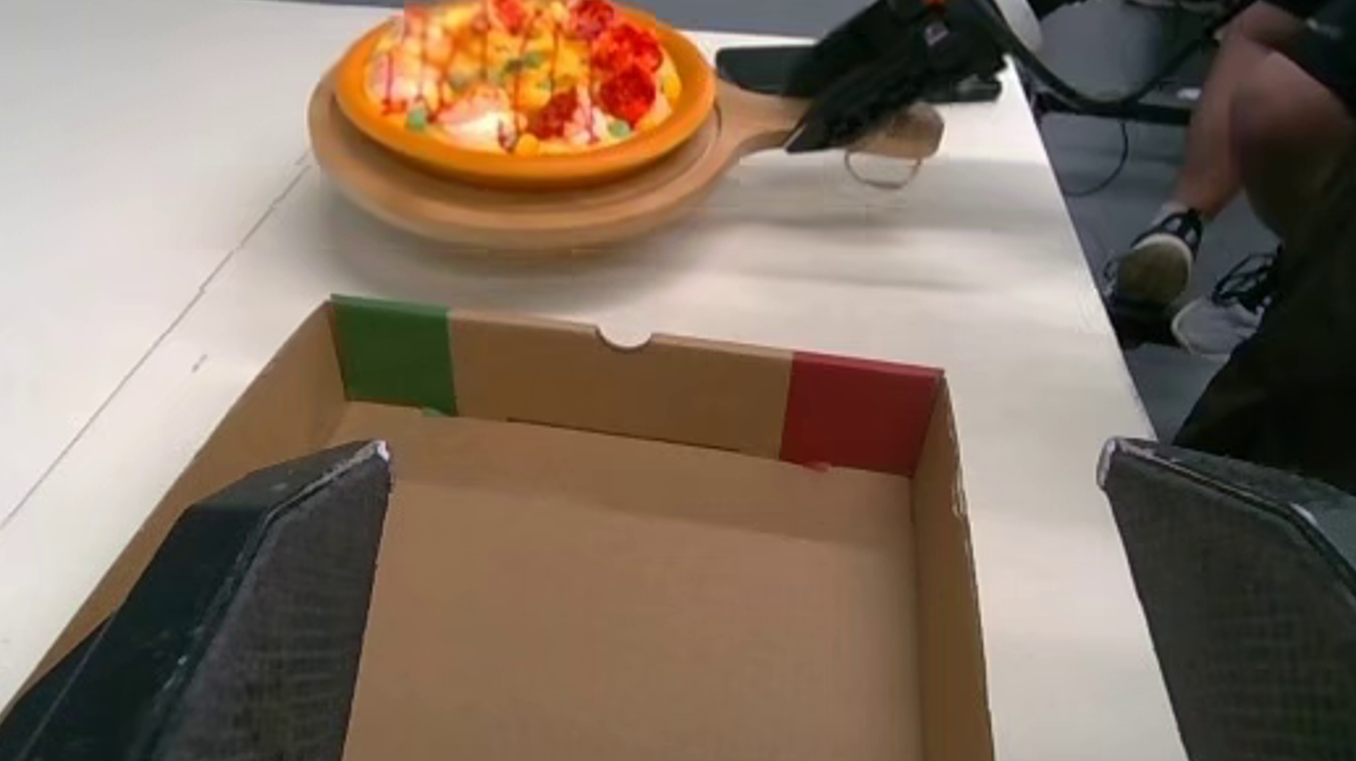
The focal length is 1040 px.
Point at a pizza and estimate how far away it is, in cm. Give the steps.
Position in the image: (502, 72)
Edge pixels: (368, 70), (678, 70)
Span in the image = 678 - 368 = 310 px
Real span ≈ 13.5 cm
Distance = focal length · real span / span in the image = 1040 · 13.5 / 310 = 45.3 cm
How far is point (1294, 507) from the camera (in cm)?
7.4
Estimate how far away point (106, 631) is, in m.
0.07
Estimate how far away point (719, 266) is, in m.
0.46
